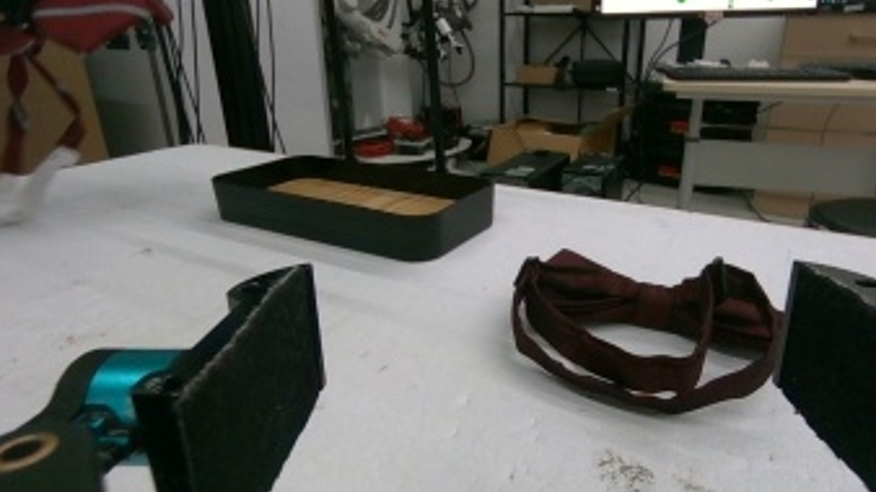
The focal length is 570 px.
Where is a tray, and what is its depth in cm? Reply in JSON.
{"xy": [392, 213], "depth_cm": 33.6}
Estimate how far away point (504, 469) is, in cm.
18.4
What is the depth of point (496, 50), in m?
3.334
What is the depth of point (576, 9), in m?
2.863
